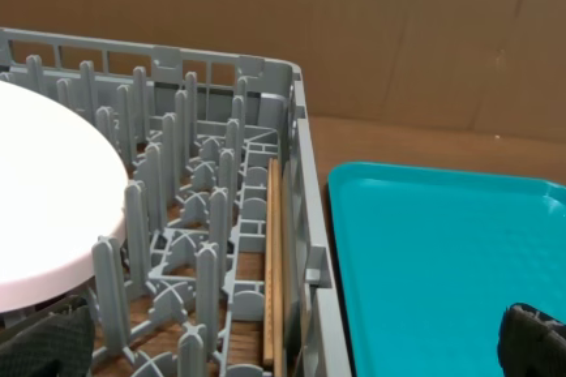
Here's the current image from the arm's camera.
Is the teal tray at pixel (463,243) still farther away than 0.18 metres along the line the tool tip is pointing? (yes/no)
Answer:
yes
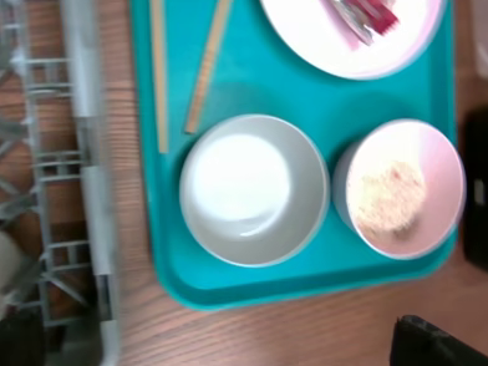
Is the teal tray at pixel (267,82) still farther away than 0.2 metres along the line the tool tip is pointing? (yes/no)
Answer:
yes
